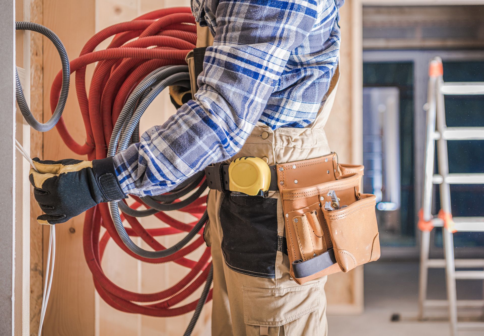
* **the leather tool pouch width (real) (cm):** 21.7
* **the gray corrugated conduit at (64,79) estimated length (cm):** 20.9
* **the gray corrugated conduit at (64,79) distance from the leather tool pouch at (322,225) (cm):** 60.5
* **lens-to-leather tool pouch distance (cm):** 76.1
